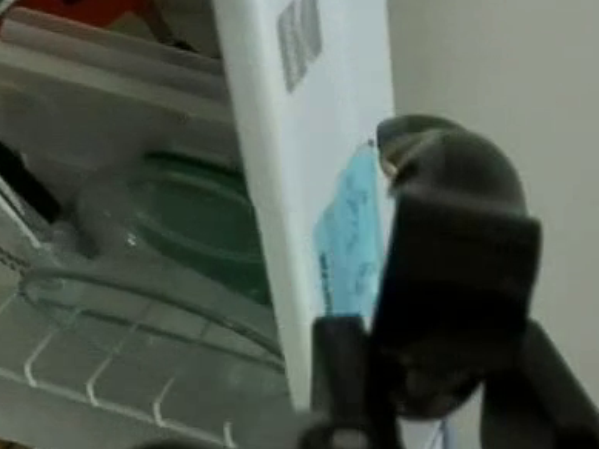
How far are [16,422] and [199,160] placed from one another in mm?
229

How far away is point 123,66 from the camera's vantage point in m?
0.486

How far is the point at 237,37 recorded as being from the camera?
0.368m

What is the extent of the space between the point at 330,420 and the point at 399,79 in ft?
1.329

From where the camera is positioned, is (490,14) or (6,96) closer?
(490,14)

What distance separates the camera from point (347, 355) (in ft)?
0.503

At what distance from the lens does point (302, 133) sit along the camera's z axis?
0.402m

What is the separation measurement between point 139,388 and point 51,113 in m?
0.183

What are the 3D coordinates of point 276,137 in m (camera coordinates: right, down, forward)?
(-0.008, -0.030, 0.391)

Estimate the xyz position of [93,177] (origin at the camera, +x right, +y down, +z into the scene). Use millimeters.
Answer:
(-109, -25, 587)

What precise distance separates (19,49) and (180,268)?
170 millimetres

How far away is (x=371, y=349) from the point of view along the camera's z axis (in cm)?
15.5

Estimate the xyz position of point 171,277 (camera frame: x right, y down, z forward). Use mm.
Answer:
(-72, 30, 627)

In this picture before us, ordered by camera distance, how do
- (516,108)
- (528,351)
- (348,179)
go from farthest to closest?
(516,108), (348,179), (528,351)

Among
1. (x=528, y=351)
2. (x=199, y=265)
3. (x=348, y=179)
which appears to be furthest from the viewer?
(x=199, y=265)

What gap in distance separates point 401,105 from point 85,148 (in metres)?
0.158

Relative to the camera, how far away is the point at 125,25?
49.3 cm

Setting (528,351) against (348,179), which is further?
(348,179)

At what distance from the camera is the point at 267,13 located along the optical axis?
14.30 inches

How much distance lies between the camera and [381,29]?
0.455 m

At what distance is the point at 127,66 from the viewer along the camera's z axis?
1.592 ft

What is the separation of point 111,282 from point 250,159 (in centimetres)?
26.0
